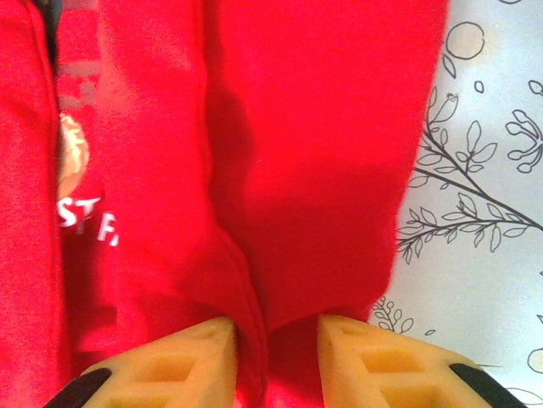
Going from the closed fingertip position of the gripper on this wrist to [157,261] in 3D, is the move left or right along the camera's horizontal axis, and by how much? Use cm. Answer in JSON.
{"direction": "left", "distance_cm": 3.6}

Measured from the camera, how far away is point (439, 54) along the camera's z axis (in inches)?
3.25

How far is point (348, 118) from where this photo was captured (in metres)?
0.089

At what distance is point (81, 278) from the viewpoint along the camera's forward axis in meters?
0.108

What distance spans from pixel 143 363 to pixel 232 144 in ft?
0.194

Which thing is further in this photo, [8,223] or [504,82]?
[8,223]

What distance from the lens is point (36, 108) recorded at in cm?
10.0

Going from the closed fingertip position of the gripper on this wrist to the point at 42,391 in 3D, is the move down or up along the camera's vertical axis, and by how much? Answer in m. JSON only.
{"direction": "down", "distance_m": 0.027}

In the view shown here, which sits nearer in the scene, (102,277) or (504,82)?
(504,82)

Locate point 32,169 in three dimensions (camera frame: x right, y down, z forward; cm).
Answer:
(-7.4, -1.0, 10.1)

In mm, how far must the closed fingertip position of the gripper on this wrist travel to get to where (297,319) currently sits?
7

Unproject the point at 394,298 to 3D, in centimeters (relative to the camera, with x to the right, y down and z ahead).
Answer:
(3.4, 2.7, 9.5)

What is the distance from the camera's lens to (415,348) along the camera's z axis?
6.9cm

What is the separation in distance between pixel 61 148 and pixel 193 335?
2.85 inches

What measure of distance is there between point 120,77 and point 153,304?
0.067 m

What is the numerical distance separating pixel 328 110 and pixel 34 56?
9.0cm

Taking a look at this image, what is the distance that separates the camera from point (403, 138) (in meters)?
0.088

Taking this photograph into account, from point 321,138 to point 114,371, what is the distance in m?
0.071

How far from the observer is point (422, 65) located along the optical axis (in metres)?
0.085

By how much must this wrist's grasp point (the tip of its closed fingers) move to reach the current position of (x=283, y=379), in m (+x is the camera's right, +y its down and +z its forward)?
(0.002, 0.019, 0.010)

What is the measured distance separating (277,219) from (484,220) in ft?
0.183

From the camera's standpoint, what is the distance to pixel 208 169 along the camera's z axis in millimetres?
94

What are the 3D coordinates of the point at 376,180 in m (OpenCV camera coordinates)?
(0.028, -0.006, 0.090)

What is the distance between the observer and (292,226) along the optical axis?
0.312 feet

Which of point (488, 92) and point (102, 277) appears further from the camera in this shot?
point (102, 277)
